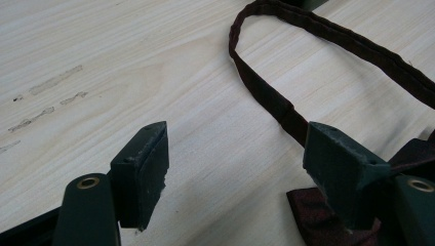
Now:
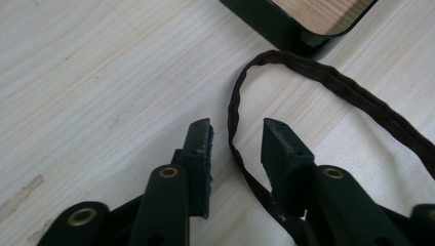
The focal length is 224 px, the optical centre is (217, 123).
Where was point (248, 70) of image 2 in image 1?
[246, 18]
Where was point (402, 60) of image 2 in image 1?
[367, 20]
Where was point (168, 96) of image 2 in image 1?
[187, 28]
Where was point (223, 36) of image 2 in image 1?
out of view
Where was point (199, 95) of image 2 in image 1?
[210, 29]
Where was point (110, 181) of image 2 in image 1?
[133, 72]
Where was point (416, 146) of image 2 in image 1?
[376, 58]
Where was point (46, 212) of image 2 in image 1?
[79, 87]
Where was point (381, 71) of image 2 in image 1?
[350, 25]
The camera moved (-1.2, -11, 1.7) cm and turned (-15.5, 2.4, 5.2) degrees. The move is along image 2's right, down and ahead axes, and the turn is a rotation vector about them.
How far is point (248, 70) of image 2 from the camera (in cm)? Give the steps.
Match in image 1: (246, 18)
Lens distortion: small
With the camera's turn undone = (246, 18) rotated by (15.5, -2.4, -5.2) degrees = (227, -71)
Disparity in y = -71 - 70 = -141 px
Pixels from centre = -71 - 123 = -194 px
Depth = (focal length · move down - pixels from centre · move ahead) / disparity = (224 · (-11) - (-194) · 1.7) / (-141) = (-2464 - (-329.8)) / (-141) = -2134.2 / (-141) = 15.1 cm
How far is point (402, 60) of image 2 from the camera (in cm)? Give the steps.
Match in image 1: (367, 20)
Lens distortion: small
With the camera's turn undone = (367, 20) rotated by (15.5, -2.4, -5.2) degrees = (367, -78)
Disparity in y = -78 - 60 = -138 px
Pixels from centre = -78 - 123 = -201 px
Depth = (focal length · move down - pixels from centre · move ahead) / disparity = (224 · (-11) - (-201) · 1.7) / (-138) = (-2464 - (-341.7)) / (-138) = -2122.3 / (-138) = 15.4 cm
